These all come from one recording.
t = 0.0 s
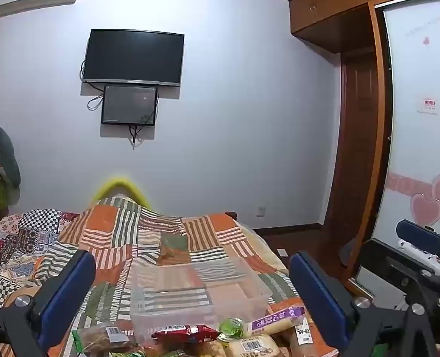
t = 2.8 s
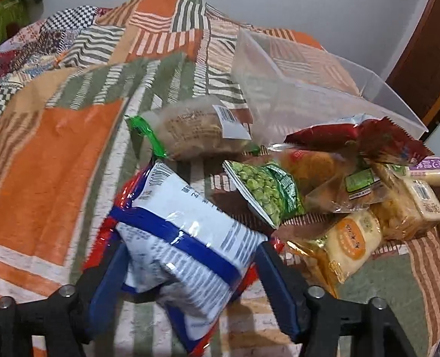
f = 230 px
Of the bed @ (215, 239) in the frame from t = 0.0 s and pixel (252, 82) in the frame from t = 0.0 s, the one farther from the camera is pixel (252, 82) in the frame from t = 0.0 s.
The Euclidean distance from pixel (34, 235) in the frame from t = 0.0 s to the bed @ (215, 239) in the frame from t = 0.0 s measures 3 ft.
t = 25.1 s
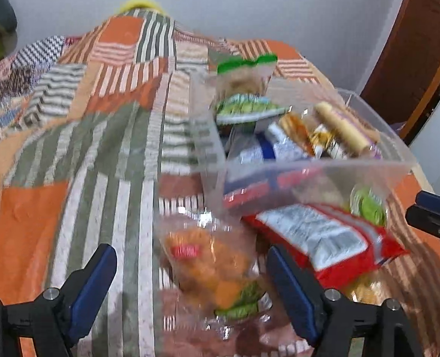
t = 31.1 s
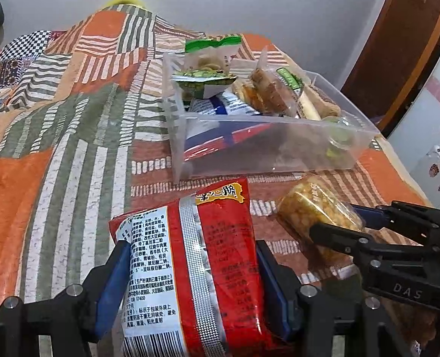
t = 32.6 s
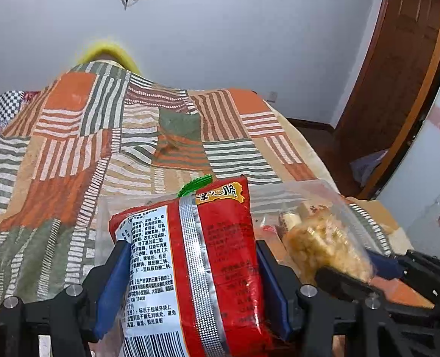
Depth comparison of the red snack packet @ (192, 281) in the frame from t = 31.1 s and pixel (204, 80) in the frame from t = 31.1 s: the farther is pixel (204, 80) in the frame from t = 31.1 s.
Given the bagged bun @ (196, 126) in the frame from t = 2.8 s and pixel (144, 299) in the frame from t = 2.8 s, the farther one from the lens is the bagged bun @ (196, 126) in the frame from t = 2.8 s.
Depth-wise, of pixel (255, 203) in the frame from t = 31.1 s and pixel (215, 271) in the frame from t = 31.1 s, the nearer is pixel (215, 271) in the frame from t = 31.1 s.
